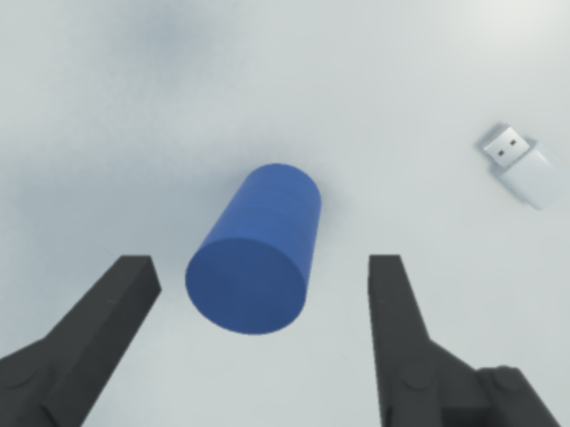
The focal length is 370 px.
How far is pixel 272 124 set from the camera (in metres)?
0.15

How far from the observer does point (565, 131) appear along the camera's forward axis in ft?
0.42

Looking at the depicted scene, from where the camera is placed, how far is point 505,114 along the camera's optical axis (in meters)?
0.13

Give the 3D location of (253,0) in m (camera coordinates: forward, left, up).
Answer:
(0.127, 0.010, 0.072)

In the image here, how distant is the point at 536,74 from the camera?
120 millimetres

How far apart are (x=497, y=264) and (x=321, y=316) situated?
0.09 metres

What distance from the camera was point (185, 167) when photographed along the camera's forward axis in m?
0.16

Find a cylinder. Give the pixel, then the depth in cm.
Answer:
[259,253], 10.4 cm

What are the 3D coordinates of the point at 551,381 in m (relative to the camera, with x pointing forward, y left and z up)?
(0.185, -0.144, -0.090)

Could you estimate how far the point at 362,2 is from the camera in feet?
0.40

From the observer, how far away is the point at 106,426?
0.26 m

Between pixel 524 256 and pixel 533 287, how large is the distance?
1.9cm

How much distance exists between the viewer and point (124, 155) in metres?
0.16
